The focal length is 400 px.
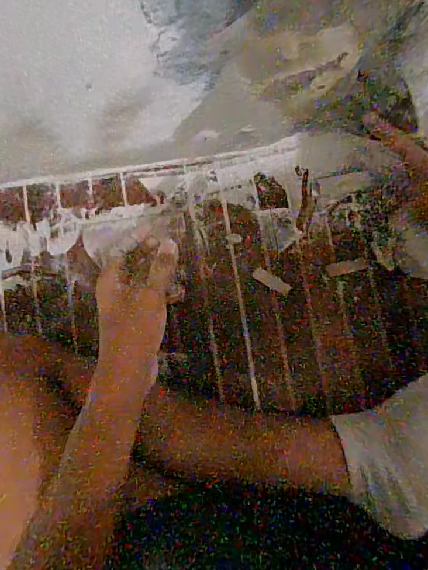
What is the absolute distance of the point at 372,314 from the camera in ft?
1.502

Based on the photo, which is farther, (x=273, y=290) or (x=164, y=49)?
(x=273, y=290)

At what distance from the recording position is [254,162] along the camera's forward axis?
1.596 feet

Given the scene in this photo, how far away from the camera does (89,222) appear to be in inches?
18.66

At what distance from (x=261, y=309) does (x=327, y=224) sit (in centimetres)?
13.1

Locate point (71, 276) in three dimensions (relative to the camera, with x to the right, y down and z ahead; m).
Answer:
(-0.166, -0.010, 0.464)

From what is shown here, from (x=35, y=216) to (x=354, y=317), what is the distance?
0.392 m

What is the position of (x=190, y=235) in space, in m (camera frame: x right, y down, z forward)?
(-0.028, -0.058, 0.471)

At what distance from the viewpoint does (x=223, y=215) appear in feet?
1.567

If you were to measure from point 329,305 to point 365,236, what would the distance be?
0.095 metres

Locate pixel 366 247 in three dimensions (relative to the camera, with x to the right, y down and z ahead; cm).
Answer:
(18.0, -4.4, 47.3)

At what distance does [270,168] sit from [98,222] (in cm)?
21.6

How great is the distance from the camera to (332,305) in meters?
0.464

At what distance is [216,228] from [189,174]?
74mm

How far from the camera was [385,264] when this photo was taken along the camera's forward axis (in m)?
0.465

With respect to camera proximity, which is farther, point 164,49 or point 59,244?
point 59,244

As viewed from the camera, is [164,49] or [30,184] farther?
[30,184]

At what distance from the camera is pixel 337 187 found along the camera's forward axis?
48.1 centimetres

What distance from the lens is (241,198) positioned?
481 mm

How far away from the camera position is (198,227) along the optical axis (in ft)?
1.550

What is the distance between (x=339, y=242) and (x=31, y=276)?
364 millimetres
